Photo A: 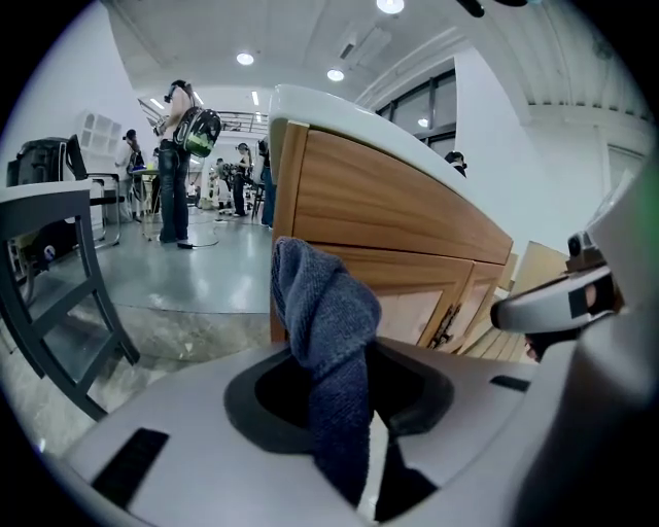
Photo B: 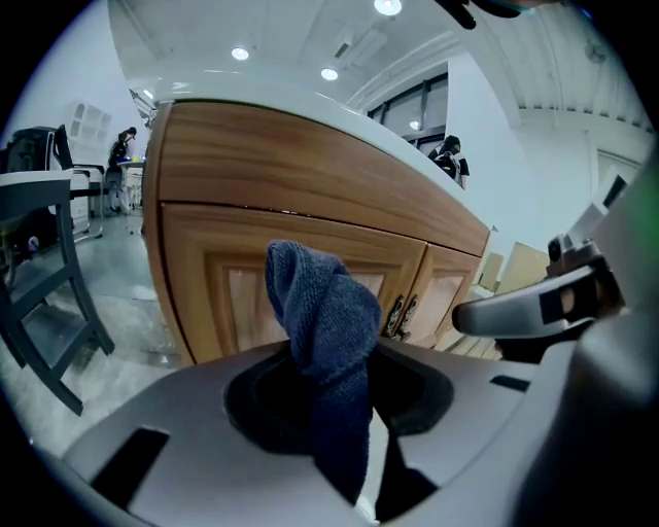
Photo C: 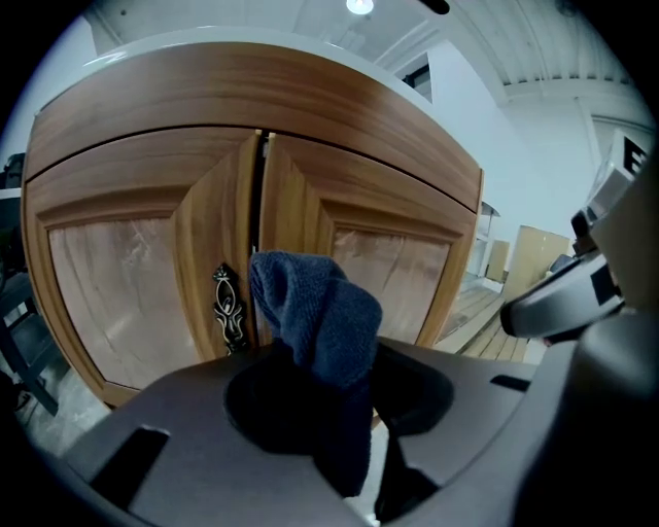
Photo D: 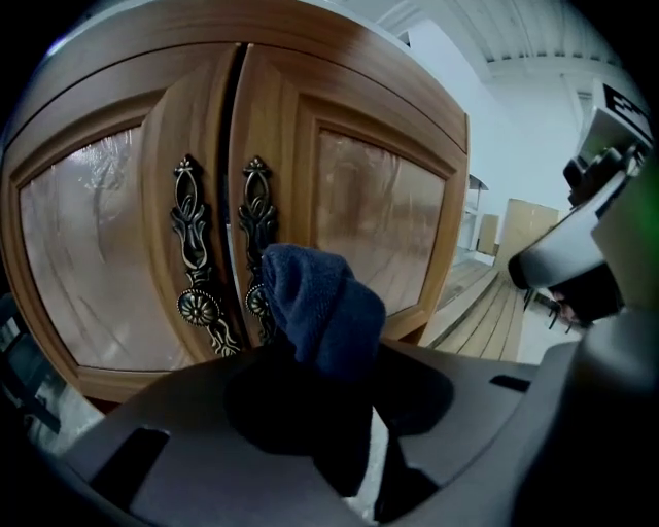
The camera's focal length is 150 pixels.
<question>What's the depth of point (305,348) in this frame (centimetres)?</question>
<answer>About 7.0 cm.</answer>
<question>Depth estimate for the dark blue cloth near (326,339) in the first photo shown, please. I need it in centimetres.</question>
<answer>About 6.9 cm.</answer>
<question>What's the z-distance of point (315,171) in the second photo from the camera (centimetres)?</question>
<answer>About 10.6 cm.</answer>
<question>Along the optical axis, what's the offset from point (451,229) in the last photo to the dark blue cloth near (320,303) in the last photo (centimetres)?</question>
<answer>About -11.1 cm.</answer>
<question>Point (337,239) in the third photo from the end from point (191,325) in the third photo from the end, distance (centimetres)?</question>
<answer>About 15.9 cm.</answer>
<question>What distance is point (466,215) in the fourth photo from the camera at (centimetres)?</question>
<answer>About 137.9 cm.</answer>
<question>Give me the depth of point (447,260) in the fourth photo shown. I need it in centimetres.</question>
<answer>About 20.3 cm.</answer>
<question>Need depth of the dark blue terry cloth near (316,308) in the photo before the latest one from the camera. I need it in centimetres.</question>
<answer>About 6.4 cm.</answer>
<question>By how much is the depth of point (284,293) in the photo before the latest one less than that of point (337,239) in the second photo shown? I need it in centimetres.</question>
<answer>6.7 cm.</answer>
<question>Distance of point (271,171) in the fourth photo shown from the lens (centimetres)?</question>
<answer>About 7.2 cm.</answer>
